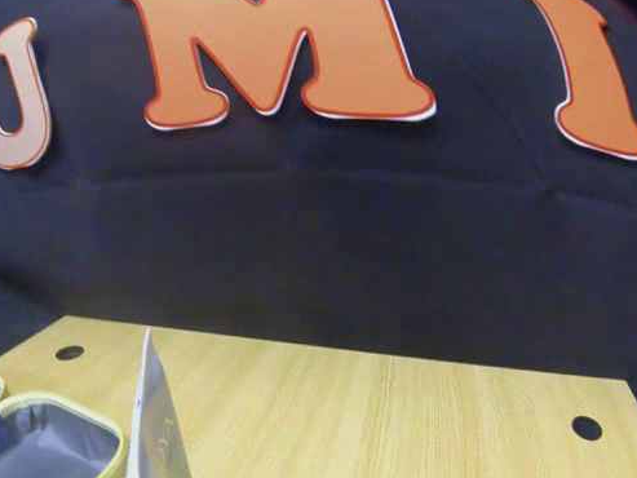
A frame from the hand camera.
Taking depth into account, the spot at pixel (414, 248) and the spot at pixel (513, 371) are twenty-five centimetres apart.
Comparing how far the spot at pixel (513, 371) and the spot at pixel (332, 467) are from the camera, the farther is the spot at pixel (513, 371).
The spot at pixel (414, 248) appears at a camera distance of fifty-six centimetres.
The spot at pixel (242, 380) is at a depth of fifty-five centimetres.
As far as I can tell, the spot at pixel (96, 96) is fifty-three centimetres from the camera.
The range from the camera to the spot at pixel (240, 84) is fifty centimetres.
The camera is separated from the spot at pixel (491, 324) by fifty-eight centimetres.
